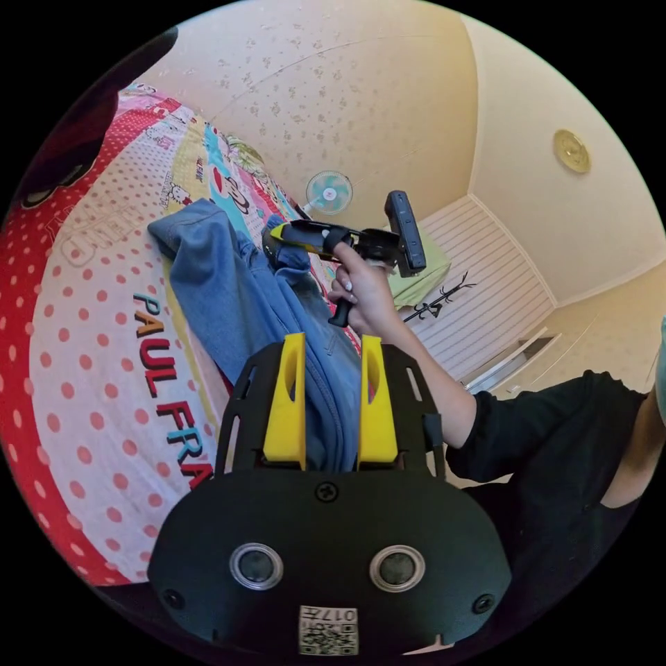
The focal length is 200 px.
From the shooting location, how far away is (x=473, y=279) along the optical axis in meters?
1.957

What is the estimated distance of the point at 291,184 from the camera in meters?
1.183

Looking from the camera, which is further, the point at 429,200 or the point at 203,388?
the point at 429,200

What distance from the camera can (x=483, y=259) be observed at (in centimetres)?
190.7

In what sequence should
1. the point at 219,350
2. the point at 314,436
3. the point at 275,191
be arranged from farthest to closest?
the point at 275,191, the point at 314,436, the point at 219,350

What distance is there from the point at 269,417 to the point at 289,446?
0.050 feet

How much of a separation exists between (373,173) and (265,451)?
2004 mm

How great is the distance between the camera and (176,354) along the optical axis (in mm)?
103

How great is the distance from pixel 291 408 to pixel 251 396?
0.76 inches

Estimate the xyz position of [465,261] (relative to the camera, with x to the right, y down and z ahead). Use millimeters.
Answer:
(1575, -972, 1986)

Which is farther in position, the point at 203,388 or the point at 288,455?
the point at 203,388

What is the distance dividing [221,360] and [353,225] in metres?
2.159

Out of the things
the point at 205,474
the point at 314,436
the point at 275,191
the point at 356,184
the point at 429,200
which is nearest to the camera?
the point at 205,474

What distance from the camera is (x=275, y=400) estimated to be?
0.258 feet

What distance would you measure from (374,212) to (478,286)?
1.491 metres

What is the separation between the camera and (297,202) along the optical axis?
1344mm

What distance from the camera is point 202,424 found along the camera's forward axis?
0.099 m

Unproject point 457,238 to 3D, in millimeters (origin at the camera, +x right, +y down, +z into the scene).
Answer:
(1532, -1287, 2011)

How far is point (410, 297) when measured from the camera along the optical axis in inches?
81.44

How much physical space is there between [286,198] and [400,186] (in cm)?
121.6

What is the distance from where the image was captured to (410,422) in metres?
0.071

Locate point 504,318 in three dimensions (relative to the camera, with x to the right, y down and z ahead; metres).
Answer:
(2.003, -0.268, 1.829)
